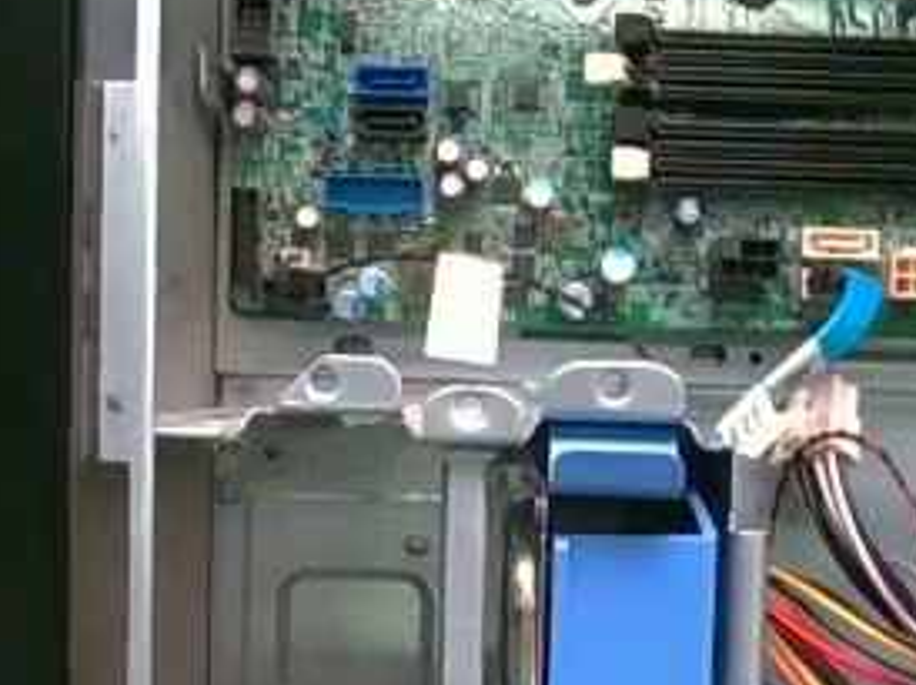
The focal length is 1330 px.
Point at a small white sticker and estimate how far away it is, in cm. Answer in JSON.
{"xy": [466, 279], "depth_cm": 25.6}
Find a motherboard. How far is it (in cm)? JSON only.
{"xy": [660, 1], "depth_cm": 30.3}
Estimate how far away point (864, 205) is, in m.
0.30
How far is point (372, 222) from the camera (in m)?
0.30
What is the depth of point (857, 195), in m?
0.30
